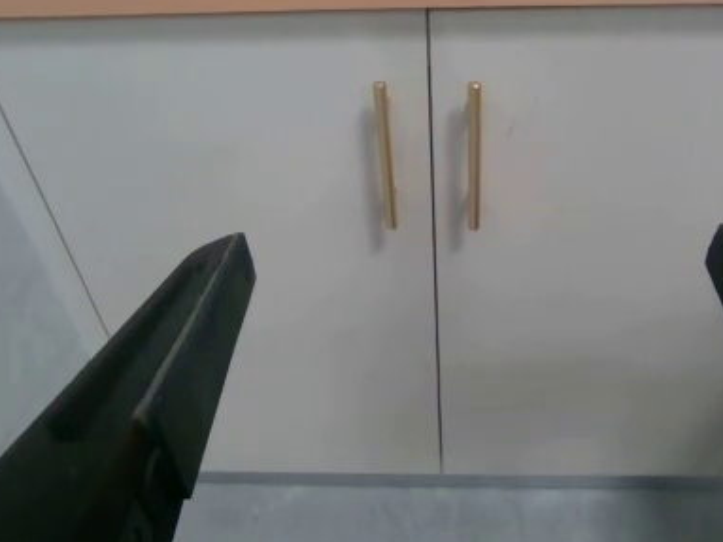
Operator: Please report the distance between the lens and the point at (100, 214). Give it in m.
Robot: 0.661
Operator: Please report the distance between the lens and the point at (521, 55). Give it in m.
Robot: 0.505
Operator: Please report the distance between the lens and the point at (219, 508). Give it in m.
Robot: 0.995
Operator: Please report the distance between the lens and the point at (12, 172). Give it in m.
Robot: 0.645
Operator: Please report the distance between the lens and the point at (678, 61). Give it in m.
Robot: 0.488
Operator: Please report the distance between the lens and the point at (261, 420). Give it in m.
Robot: 0.836
